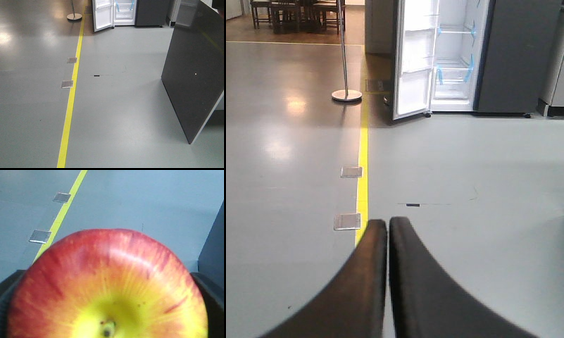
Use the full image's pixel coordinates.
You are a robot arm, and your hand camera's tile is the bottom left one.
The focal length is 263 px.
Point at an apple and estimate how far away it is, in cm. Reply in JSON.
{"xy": [106, 302], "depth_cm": 8.9}
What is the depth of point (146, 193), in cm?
215.5
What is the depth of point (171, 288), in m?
0.090
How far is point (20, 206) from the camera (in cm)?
198.1
